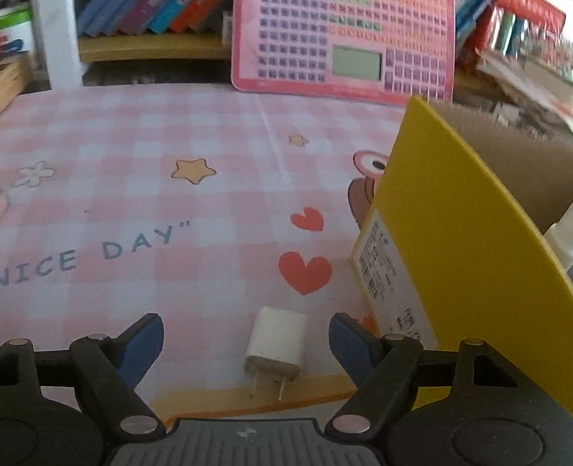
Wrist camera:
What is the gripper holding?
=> Nothing; its fingers are open around a small white object with two metal prongs.
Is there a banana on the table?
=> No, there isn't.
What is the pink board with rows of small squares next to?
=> It is next to the books at the back of the table.
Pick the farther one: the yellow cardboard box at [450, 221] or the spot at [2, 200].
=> The spot at [2, 200] is further.
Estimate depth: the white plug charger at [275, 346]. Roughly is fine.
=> Roughly 16 centimetres.
